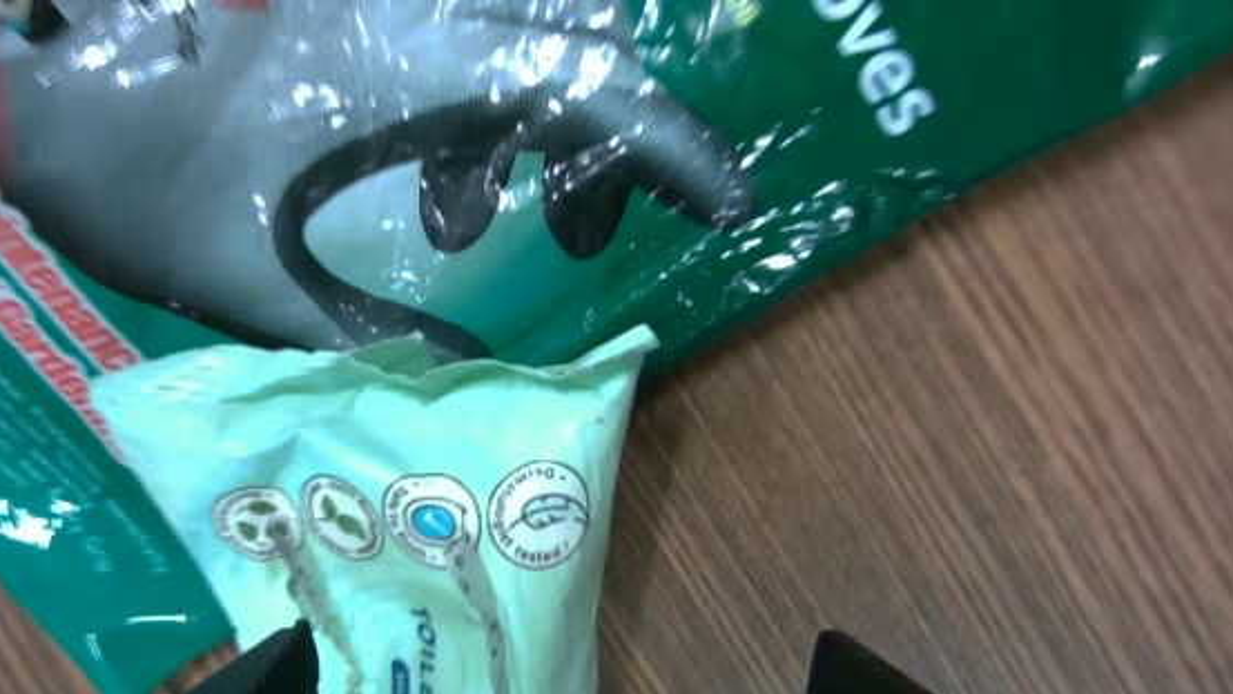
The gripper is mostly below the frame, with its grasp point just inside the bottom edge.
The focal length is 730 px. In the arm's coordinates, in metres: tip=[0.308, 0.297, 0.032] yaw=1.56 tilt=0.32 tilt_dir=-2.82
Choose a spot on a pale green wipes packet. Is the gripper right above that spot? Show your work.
Pale green wipes packet: pixel (377, 483)
Spot straight below the gripper: (567, 634)
Error right in the image: about -0.027 m
Error up in the image: about 0.022 m
Image right, in the arm's axes = (cos(yaw), sin(yaw)) = (cos(1.56), sin(1.56)) = (0.011, 1.000)
Image up, in the arm's axes = (-sin(yaw), cos(yaw)) = (-1.000, 0.011)
Move = error right * image right + error up * image up = -0.027 * (0.011, 1.000) + 0.022 * (-1.000, 0.011) = (-0.022, -0.027) m
Target = tip + move = (0.308, 0.297) + (-0.022, -0.027) = (0.286, 0.270) m
Length of the move = sqrt((-0.022)^2 + (-0.027)^2) = 0.035 m
Lined up (within 0.02 m)? 0.035 >= 0.02, so no
